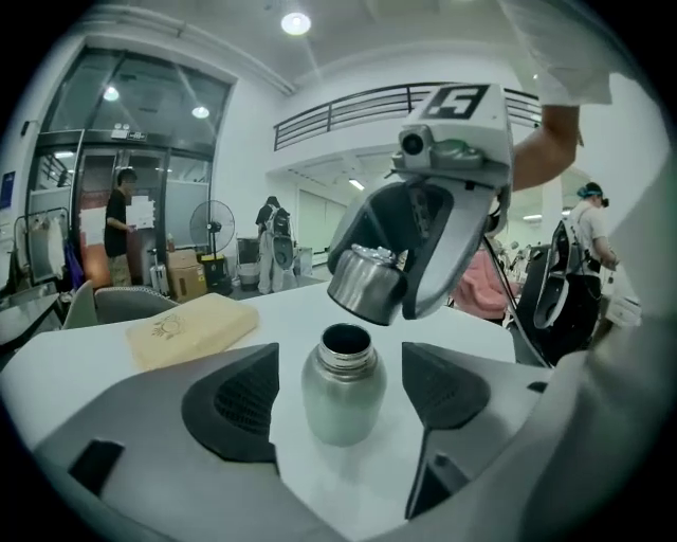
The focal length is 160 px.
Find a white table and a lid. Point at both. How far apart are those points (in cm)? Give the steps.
White table: pixel (266, 312), depth ≈ 36.1 cm
Lid: pixel (369, 279), depth ≈ 9.2 cm
Difference in the image plane ≈ 22.4 cm
Depth difference = 36.1 − 9.2 = 26.9 cm
Straight-line distance = √(difference in the image plane² + depth difference²) = √(22.4² + 26.9²) = 35.0 cm
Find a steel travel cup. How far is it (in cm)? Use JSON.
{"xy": [342, 385], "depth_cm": 8.8}
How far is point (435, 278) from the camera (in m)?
0.09
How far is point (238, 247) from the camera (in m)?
2.57
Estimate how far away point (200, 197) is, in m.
2.25
